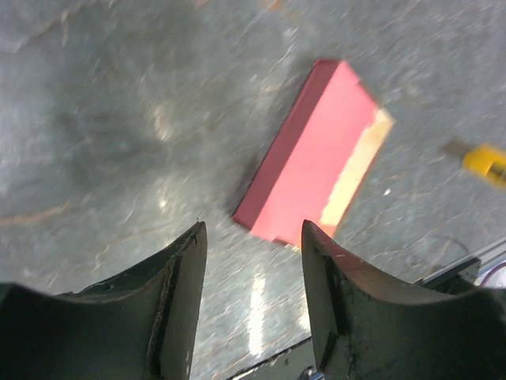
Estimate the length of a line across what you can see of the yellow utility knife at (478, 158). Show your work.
Physical size ~ 2.2 cm
Edge pixels: (472, 173), (486, 144)
Size in the image = sqrt((486 - 472)**2 + (173 - 144)**2) = 32 px
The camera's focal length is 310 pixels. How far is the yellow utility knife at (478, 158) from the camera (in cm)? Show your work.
Depth = focal length * physical size / size in the image = 310 * 2.2 / 32 = 21.3 cm
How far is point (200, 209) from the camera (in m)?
0.206
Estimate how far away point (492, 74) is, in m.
0.371
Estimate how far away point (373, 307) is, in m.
0.058
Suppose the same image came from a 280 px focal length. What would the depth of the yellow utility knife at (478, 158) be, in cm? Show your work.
Depth = focal length * physical size / size in the image = 280 * 2.2 / 32 = 19.2 cm
